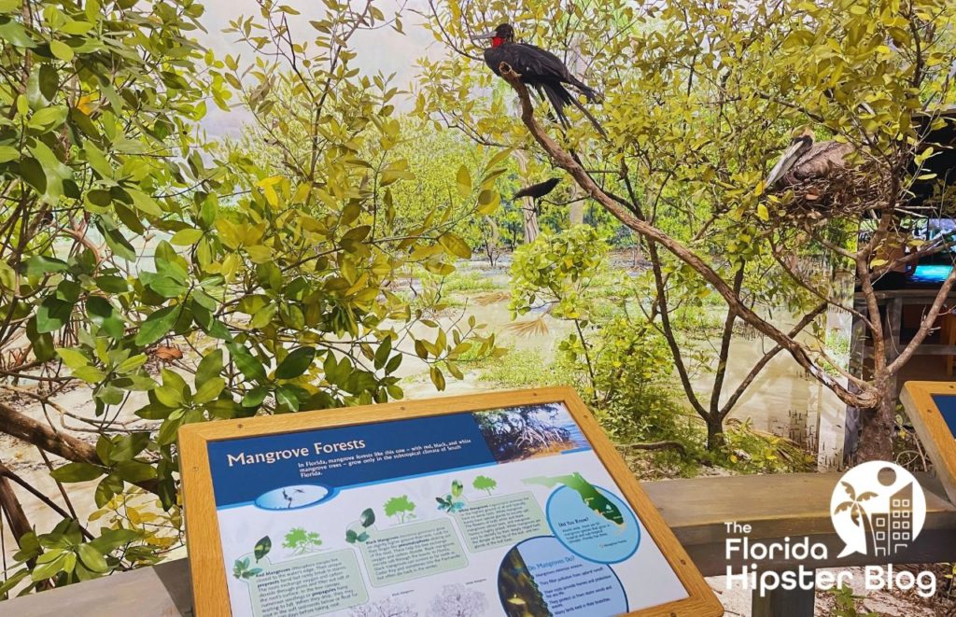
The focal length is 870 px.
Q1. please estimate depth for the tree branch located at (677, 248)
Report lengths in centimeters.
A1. 406.4 cm.

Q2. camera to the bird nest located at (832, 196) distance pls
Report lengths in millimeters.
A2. 4409 mm.

